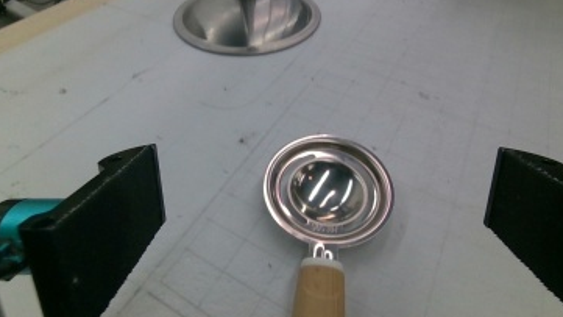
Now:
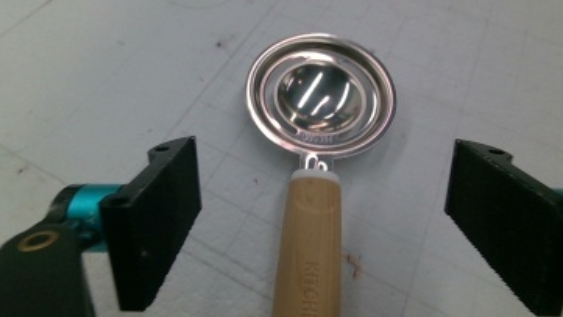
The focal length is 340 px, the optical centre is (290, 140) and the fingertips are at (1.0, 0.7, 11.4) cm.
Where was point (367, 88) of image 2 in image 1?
[368, 183]
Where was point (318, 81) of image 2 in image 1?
[326, 177]
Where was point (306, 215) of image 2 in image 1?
[313, 300]
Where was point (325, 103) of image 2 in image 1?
[331, 197]
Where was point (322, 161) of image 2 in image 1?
[328, 250]
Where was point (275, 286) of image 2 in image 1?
out of view
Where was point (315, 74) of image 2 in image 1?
[324, 170]
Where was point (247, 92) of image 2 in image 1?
[264, 184]
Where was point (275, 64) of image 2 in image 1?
[289, 161]
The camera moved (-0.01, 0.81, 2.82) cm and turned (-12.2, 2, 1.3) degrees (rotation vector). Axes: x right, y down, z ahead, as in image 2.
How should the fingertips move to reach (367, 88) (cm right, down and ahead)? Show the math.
In image 1: (368, 183)
Lens distortion: small
With the camera's turn undone = (368, 183) rotated by (12.2, -2, -1.3) degrees = (355, 109)
Parallax in y = 109 − 88 = 21 px
Pixels from centre = 109 − 140 = -31 px
Depth = (focal length × move down − pixels from centre × move ahead) / parallax = (340 × 0.81 − (-31) × 2.82) / 21 = (275.4 − (-87.42)) / 21 = 362.82 / 21 = 17.3 cm
Right of the camera = (x − centre x) × depth / focal length = (367 − 290) × 17.3 / 340 = 3.9 cm
Down from the camera = (y − centre y) × depth / focal length = (88 − 140) × 17.3 / 340 = -2.6 cm
Offset = (right, down, depth) − fingertips = (3.9, -2.6, 17.3) − (1.0, 0.7, 11.4) = (2.9, -3.3, 5.9) cm
Between the fingers? no
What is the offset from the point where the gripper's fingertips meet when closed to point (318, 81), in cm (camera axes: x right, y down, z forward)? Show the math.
In image 1: (326, 177)
Lens distortion: small
With the camera's turn undone = (326, 177) rotated by (12.2, -2, -1.3) degrees = (314, 104)
Parallax in y = 104 − 81 = 23 px
Pixels from centre = 104 − 140 = -36 px
Depth = (focal length × move down − pixels from centre × move ahead) / parallax = (340 × 0.81 − (-36) × 2.82) / 23 = (275.4 − (-101.52)) / 23 = 376.92 / 23 = 16.4 cm
Right of the camera = (x − centre x) × depth / focal length = (318 − 290) × 16.4 / 340 = 1.4 cm
Down from the camera = (y − centre y) × depth / focal length = (81 − 140) × 16.4 / 340 = -2.8 cm
Offset = (right, down, depth) − fingertips = (1.4, -2.8, 16.4) − (1.0, 0.7, 11.4) = (0.4, -3.5, 5.0) cm
Between the fingers? no
